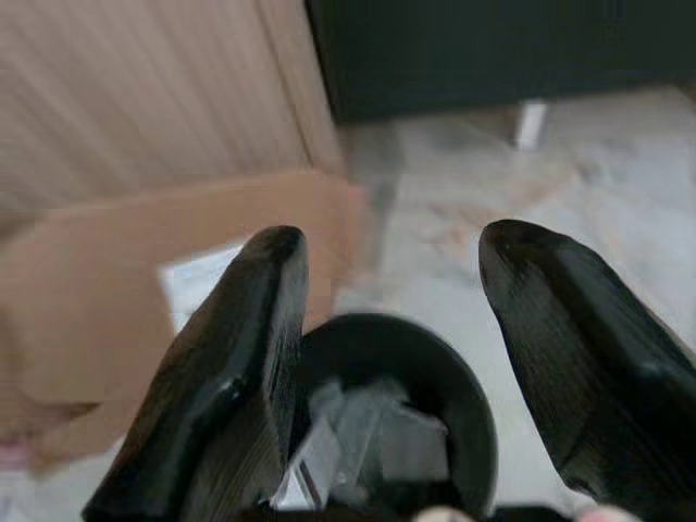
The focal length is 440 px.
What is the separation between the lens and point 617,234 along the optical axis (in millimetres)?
831

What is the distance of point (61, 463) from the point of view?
2.678 feet

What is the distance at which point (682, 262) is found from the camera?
0.796m

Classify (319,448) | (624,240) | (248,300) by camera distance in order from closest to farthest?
(248,300)
(319,448)
(624,240)

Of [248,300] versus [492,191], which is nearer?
[248,300]

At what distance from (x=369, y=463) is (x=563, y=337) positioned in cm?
68.3

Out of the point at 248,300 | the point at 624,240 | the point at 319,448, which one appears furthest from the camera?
the point at 624,240

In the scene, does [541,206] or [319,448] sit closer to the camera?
[319,448]

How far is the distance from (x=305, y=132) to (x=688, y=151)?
2.605 feet

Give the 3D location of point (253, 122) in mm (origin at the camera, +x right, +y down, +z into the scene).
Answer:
(-115, -166, 567)

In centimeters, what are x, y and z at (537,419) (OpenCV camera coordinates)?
(3.5, 3.0, 7.9)

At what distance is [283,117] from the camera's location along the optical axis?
1.837 feet

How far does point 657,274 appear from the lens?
793 mm

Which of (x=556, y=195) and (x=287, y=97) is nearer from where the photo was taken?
(x=287, y=97)

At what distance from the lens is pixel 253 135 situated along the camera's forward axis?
1.925 ft

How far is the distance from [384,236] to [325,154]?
28.3 centimetres

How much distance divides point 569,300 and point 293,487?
42.4 cm

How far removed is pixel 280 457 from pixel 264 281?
2.9cm

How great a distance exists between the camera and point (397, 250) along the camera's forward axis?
2.914 feet

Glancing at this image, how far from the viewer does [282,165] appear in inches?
25.28

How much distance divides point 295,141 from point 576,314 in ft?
1.857

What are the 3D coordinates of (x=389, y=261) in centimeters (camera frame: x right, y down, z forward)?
(9.2, 1.8, 88.0)

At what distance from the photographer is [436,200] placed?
36.30 inches
